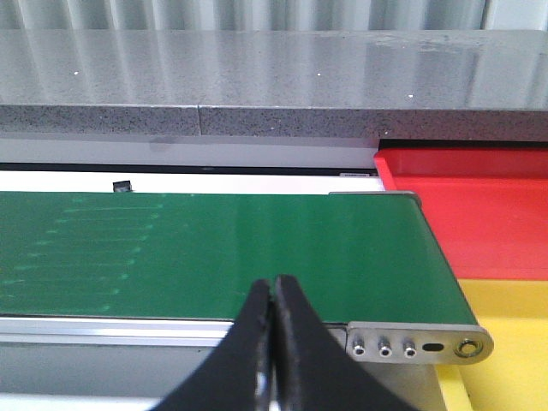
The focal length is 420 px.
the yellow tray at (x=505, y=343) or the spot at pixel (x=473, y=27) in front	the yellow tray at (x=505, y=343)
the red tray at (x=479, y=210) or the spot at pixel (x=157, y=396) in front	the spot at pixel (x=157, y=396)
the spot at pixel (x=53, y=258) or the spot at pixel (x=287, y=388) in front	the spot at pixel (x=287, y=388)
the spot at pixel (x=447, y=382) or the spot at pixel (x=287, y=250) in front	the spot at pixel (x=447, y=382)
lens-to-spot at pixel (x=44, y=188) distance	53.4 cm
